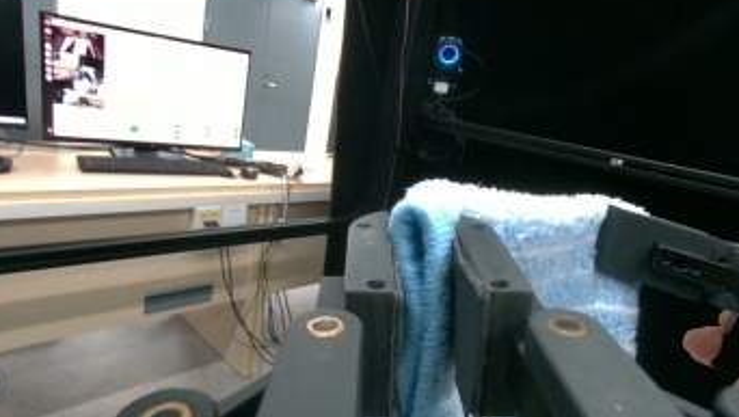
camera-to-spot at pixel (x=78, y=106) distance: 1.41 m.
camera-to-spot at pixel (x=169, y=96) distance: 1.54 m.
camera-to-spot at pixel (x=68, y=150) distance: 1.48 m.
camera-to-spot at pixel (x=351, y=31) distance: 1.25 m.
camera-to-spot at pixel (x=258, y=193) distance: 1.48 m.
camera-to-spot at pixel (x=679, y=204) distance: 0.98 m.
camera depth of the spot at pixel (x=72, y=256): 0.87 m.
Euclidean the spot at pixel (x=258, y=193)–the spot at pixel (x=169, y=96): 0.44 m.
